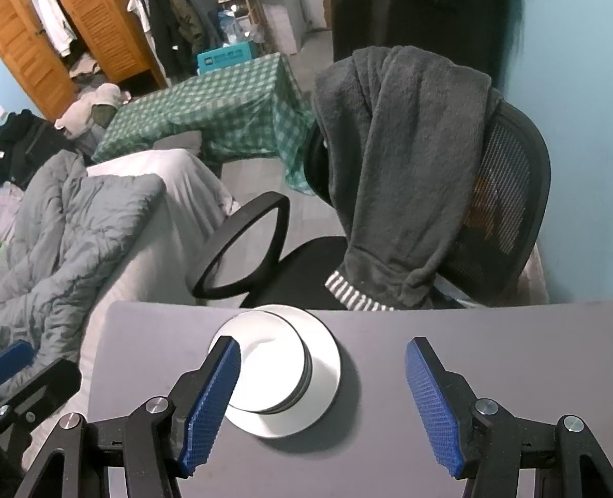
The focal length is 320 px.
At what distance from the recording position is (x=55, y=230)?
959 millimetres

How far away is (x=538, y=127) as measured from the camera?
0.605 m

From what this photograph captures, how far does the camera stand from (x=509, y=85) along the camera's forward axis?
71.2 cm

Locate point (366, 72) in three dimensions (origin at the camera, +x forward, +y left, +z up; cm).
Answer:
(41.1, -8.4, 26.1)

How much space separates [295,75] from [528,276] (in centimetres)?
188.9

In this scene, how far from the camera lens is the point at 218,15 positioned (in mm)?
1458

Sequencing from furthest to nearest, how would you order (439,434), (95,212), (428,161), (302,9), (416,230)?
(302,9), (95,212), (416,230), (428,161), (439,434)

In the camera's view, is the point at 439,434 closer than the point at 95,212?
Yes

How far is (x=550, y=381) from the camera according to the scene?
0.315 metres

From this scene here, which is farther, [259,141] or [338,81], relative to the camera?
[259,141]

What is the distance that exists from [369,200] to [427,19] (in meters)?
0.571

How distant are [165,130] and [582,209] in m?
1.674

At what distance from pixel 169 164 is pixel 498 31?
118.8 centimetres

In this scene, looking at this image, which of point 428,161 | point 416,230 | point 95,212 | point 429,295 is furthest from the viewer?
point 95,212

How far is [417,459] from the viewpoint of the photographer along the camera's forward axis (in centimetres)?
31.8

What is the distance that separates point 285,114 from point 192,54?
92.1 centimetres

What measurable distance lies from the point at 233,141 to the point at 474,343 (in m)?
1.451

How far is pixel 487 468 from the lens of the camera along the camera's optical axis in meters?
0.053

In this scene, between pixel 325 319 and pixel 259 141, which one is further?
pixel 259 141

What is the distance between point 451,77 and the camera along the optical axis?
1.127 ft

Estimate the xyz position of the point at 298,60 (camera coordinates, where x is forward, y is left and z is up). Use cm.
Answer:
(207.6, 7.5, 139.8)

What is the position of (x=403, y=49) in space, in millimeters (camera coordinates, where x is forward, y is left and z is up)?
(375, -132, 287)

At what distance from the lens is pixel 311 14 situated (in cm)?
215.6
